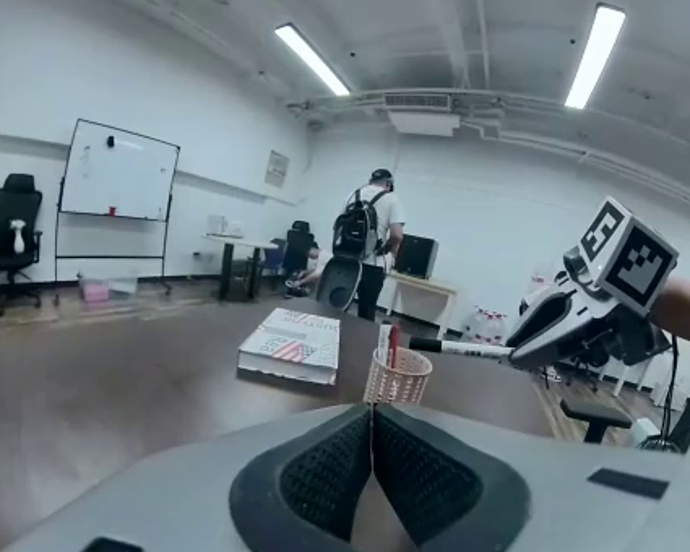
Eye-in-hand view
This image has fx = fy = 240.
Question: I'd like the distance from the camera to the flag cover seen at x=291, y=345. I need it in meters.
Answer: The camera sees the flag cover seen at x=291, y=345 at a depth of 0.5 m.

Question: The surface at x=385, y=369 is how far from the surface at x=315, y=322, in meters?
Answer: The 3D distance between the surface at x=315, y=322 and the surface at x=385, y=369 comes to 0.3 m.

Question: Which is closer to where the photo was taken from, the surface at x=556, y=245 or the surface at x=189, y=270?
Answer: In the depth comparison of the surface at x=556, y=245 and the surface at x=189, y=270, the closer one is the surface at x=556, y=245.

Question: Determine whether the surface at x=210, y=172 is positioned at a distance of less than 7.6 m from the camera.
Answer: yep

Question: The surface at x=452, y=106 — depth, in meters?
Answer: Along the camera's viewing axis, the surface at x=452, y=106 is 2.5 m out.

